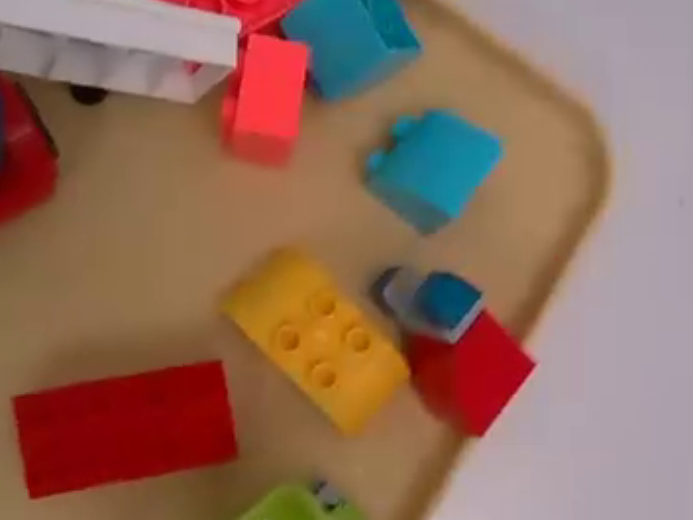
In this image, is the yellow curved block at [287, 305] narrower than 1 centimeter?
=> nope
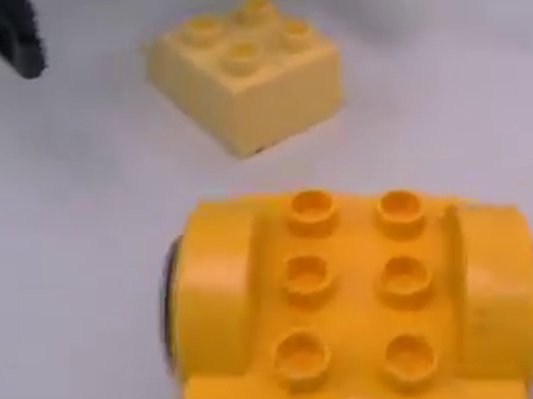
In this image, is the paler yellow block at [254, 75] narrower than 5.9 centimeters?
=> yep
